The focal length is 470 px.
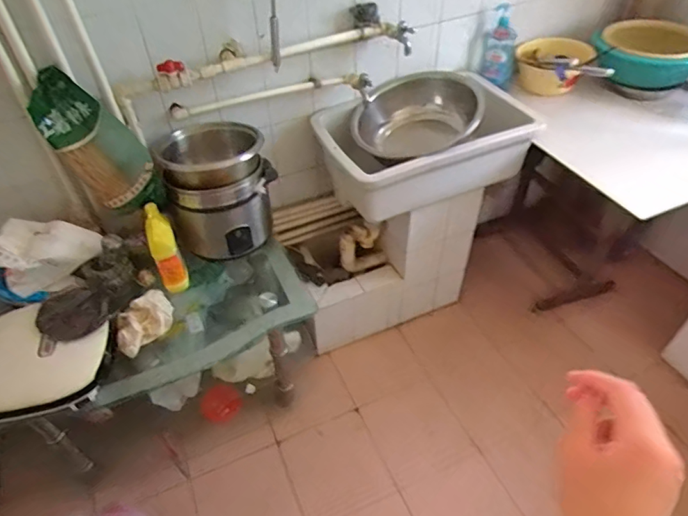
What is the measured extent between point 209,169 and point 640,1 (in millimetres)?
1469

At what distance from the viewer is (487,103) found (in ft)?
4.197

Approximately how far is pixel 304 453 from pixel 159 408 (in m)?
0.467

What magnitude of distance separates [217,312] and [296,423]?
437 mm

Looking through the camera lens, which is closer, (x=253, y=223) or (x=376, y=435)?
(x=253, y=223)

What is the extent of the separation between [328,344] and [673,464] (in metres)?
1.383

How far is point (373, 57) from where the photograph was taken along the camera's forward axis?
1.407 m

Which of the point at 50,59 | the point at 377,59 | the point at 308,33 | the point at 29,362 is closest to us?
the point at 29,362

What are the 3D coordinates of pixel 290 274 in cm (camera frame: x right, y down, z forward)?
(-15.7, 5.0, 137.5)

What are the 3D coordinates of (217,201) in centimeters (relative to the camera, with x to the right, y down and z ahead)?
(-33.1, -14.8, 121.7)

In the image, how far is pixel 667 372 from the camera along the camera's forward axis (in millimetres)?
1631

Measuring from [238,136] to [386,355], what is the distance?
3.031 ft

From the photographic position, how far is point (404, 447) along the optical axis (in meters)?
1.480

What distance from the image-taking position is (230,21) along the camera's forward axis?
3.902 ft

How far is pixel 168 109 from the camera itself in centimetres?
122.7

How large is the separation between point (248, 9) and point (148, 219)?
590 millimetres

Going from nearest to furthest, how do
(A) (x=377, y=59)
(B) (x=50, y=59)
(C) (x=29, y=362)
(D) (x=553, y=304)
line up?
(C) (x=29, y=362)
(B) (x=50, y=59)
(A) (x=377, y=59)
(D) (x=553, y=304)

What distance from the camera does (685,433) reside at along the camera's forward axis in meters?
1.564

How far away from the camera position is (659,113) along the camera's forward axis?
1510 mm

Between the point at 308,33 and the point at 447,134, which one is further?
the point at 447,134

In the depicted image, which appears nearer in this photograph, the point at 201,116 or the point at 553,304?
the point at 201,116

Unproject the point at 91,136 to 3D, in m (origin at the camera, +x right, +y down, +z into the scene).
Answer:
(-0.630, -0.302, 1.141)

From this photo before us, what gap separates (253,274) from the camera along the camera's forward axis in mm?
1406
